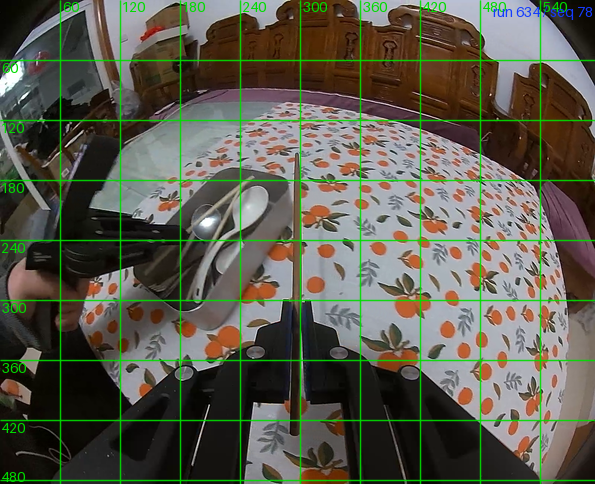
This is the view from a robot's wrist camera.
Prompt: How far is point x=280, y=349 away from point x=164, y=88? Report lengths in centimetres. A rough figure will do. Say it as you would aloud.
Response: two hundred two centimetres

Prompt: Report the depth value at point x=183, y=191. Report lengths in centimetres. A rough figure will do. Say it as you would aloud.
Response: thirty-nine centimetres

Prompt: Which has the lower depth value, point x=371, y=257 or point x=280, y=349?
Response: point x=280, y=349

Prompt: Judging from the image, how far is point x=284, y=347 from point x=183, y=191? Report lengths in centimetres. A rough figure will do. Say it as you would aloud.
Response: thirty-nine centimetres

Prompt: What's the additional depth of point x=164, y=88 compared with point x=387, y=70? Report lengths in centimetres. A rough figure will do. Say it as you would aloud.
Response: thirty-eight centimetres

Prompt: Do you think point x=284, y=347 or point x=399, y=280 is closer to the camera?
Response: point x=284, y=347

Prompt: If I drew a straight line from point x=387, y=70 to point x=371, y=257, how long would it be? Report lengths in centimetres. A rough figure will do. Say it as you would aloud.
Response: one hundred nineteen centimetres

